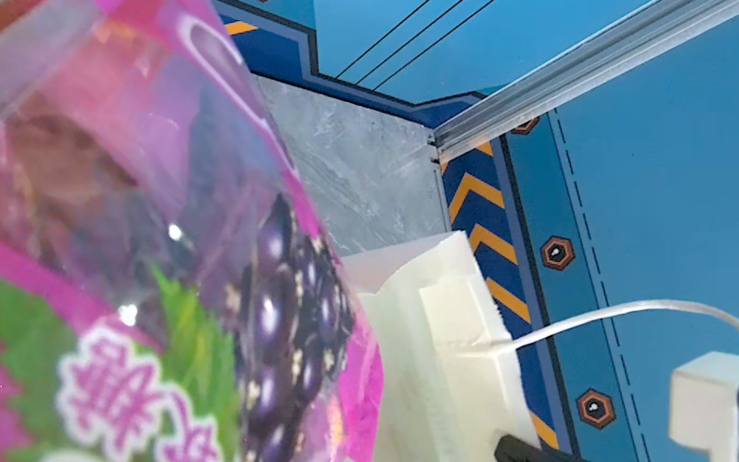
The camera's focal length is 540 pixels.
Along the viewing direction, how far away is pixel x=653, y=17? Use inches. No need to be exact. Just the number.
31
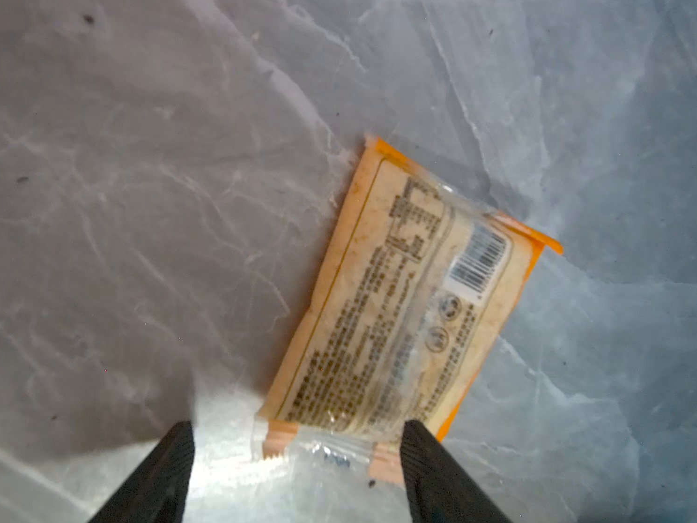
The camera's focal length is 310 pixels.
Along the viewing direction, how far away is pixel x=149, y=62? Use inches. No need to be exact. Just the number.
3
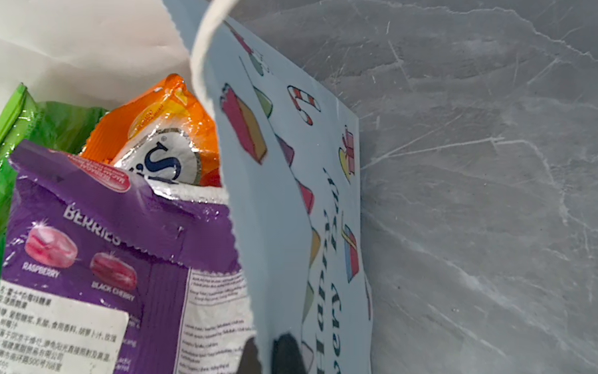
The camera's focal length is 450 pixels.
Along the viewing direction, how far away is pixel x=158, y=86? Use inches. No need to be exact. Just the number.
8
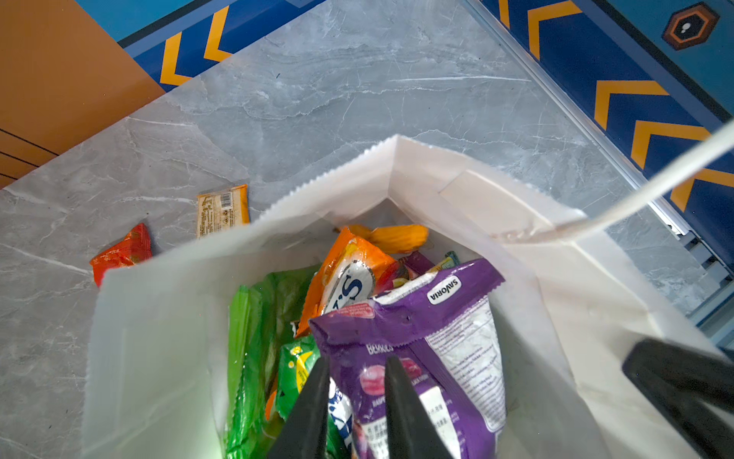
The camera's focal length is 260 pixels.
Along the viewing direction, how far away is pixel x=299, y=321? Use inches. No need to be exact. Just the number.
7
